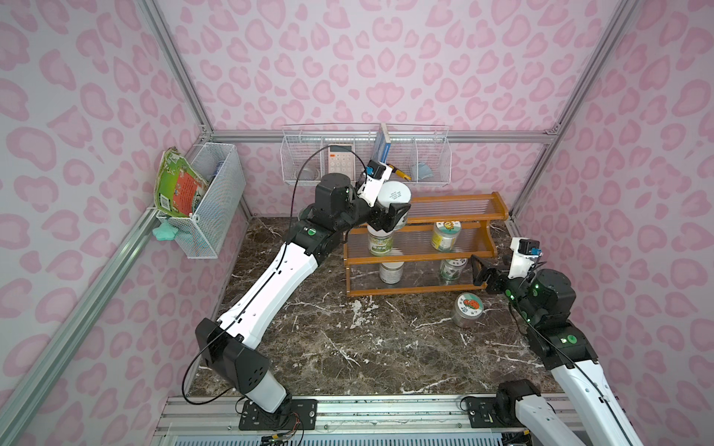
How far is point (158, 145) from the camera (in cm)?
75.7
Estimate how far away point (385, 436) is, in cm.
71.8
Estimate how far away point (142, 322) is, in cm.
71.1
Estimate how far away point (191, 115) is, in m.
0.89
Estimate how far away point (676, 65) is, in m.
0.62
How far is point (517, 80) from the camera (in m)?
0.86
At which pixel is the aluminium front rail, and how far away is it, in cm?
(431, 420), 74.1 cm
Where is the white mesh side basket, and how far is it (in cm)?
(202, 234), 74.2 cm
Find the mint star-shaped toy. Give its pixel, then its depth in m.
(165, 231), 0.639 m
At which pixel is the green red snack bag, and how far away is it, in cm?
(179, 189), 75.5 cm
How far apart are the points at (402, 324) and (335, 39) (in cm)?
87.7
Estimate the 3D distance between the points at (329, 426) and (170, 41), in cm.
111.5
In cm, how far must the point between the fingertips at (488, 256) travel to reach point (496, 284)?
10.7
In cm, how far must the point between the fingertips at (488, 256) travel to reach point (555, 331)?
24.0
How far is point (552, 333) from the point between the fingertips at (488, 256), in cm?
24.5
